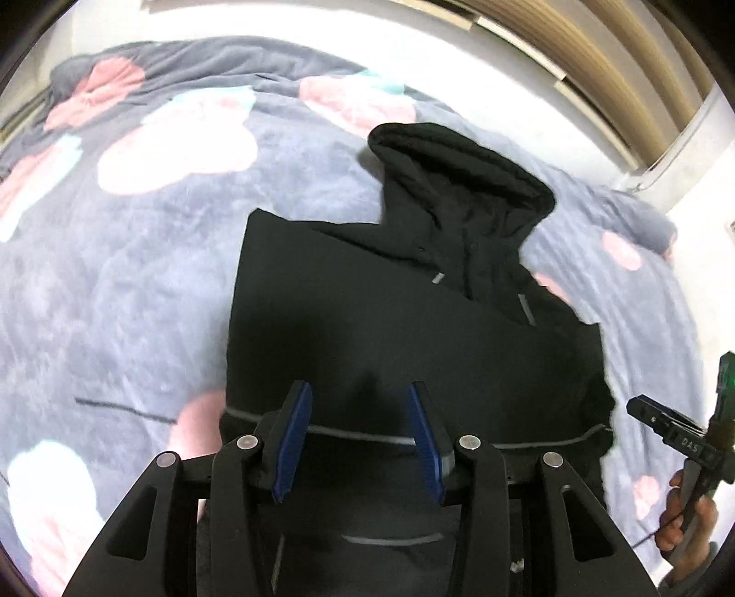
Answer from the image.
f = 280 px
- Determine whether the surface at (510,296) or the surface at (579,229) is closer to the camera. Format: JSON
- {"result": "surface at (510,296)"}
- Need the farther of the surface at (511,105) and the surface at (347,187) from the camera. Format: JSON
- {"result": "surface at (511,105)"}
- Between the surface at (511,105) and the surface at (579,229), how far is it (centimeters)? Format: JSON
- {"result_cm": 30.6}
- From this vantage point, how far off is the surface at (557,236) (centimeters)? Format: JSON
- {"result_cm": 40.9}
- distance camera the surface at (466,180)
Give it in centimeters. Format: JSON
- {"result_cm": 31.6}
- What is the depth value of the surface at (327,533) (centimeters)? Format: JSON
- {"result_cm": 13.3}
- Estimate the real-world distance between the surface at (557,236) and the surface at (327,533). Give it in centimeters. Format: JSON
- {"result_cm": 53.3}
